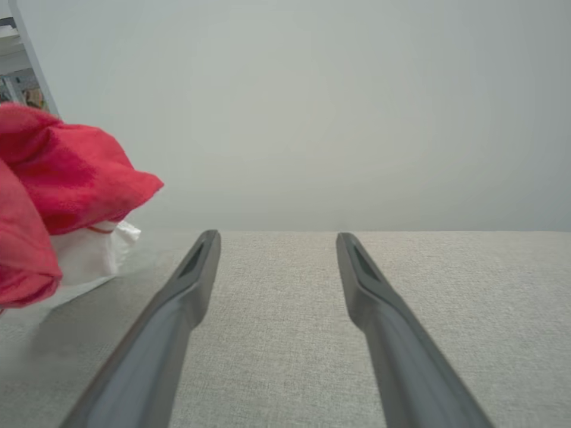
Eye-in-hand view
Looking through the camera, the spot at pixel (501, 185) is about 56.7cm away.
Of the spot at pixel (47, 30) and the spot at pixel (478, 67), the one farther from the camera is the spot at pixel (47, 30).
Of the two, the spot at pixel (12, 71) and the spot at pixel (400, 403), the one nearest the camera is the spot at pixel (400, 403).
